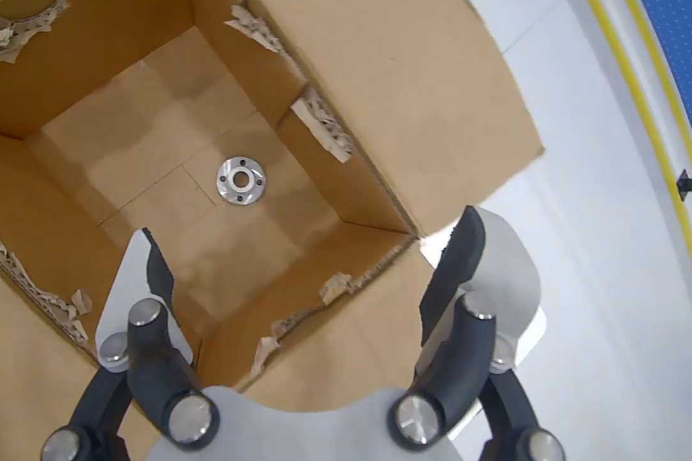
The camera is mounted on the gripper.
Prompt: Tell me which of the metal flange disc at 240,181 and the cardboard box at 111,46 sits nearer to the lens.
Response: cardboard box

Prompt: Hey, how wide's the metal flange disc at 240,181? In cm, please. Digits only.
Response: 6

